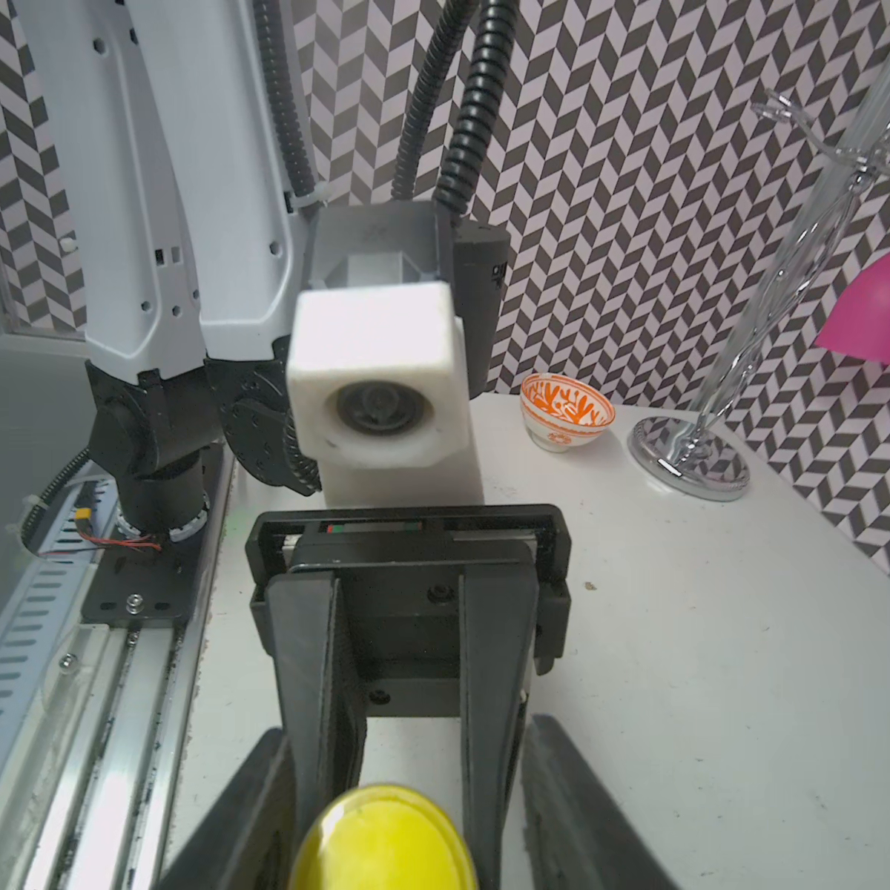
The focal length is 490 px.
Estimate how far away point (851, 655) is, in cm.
46.7
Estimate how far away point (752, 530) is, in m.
0.592
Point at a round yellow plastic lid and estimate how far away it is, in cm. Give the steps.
Position in the image: (383, 842)
Opposite edges: (306, 837), (460, 837)
Apparent size = 460 - 306 = 154 px
Real size ~ 2.6 cm
Depth = focal length * real size / apparent size = 490 * 2.6 / 154 = 8.3 cm
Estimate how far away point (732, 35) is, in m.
0.529
